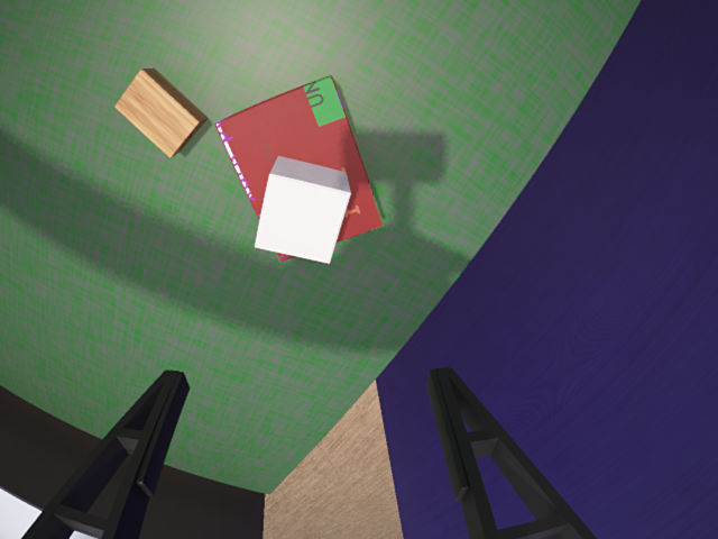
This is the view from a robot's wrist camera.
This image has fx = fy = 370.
Camera-to-box @ column 303, row 138 range? Give it in cm. Just the number. -> 20
Distance of the block @ column 303, row 209 from the lens? Give it in cm. Just the number. -> 18
What depth does the camera see the spot at pixel column 229, row 290 at? Give it in cm. Just the number. -> 29
Which is at less depth: the spot at pixel column 631, row 321 or the spot at pixel column 336, row 506? -> spot at pixel column 631, row 321
Depth reading at the spot at pixel column 709, row 98? Give it in cm. Just the number. -> 30
Distance of the spot at pixel column 691, row 62 from the lens? Give it in cm. Just the number. -> 34
Measure the spot at pixel column 336, row 506 to the block @ column 303, row 209, straight line. Give it in cm. Just the number. -> 278
